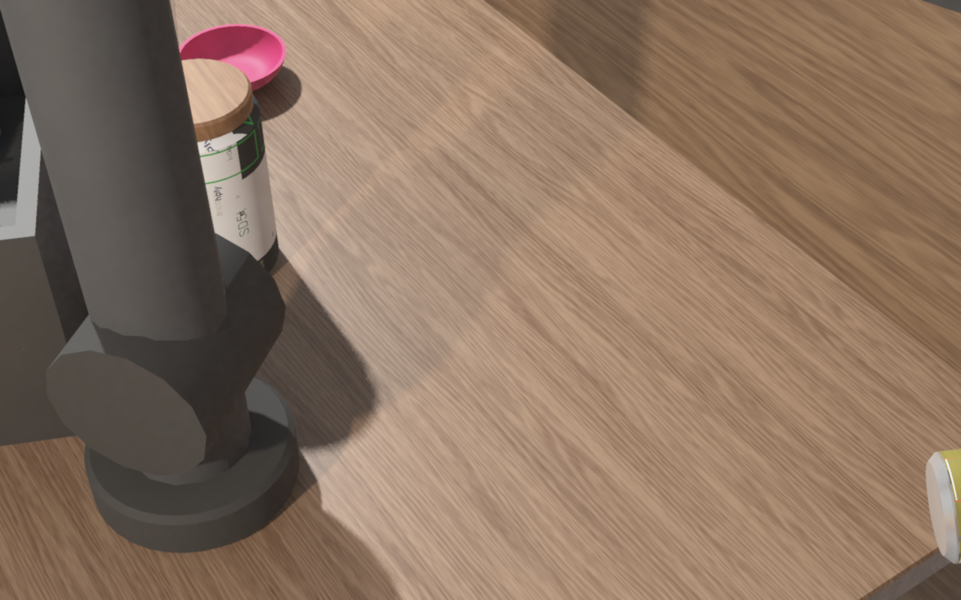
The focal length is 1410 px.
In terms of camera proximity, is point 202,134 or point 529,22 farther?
point 529,22

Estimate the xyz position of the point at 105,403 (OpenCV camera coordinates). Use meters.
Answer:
(-0.206, 0.057, 0.775)

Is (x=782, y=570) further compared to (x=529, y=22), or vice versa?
(x=529, y=22)

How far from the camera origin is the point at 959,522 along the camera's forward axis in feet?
2.12

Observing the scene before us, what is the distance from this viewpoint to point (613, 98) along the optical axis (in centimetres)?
117.3

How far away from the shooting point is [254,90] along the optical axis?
3.905 ft

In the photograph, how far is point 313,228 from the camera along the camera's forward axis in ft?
3.48

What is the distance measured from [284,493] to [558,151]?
401 millimetres

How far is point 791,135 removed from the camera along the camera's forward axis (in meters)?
1.00

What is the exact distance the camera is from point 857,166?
953 millimetres

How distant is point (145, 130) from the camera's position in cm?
66.8

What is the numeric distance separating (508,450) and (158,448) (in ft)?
0.75

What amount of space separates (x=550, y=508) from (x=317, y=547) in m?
0.14

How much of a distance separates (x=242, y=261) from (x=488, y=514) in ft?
0.71

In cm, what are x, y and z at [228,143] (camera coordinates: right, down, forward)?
(-16.4, -10.2, 91.9)

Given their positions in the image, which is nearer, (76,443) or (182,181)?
(182,181)

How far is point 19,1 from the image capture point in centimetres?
61.7
